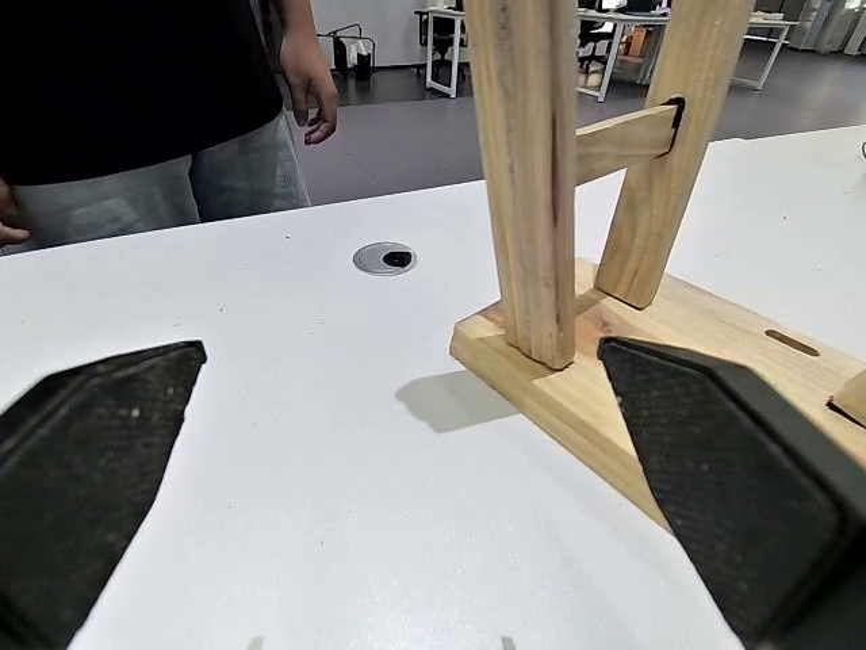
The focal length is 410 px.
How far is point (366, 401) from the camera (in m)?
0.250
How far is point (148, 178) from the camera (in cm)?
52.4
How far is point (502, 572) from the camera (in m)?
0.176
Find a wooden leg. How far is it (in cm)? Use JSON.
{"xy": [521, 39], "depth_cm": 14.8}
